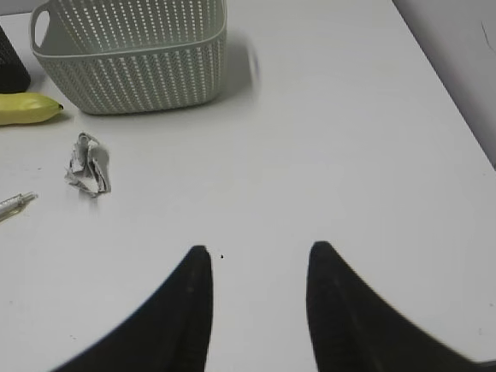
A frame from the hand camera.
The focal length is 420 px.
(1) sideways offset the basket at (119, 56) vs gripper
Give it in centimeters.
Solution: 13.2cm to the left
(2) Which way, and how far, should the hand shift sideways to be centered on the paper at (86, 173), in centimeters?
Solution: 17.2cm to the left
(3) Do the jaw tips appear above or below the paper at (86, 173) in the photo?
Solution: below
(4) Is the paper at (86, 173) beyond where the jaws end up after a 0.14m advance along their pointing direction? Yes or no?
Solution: yes
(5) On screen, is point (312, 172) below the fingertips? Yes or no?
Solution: no
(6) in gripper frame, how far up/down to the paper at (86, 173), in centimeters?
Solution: 9.0cm down
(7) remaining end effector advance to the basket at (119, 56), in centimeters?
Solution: 33.8cm
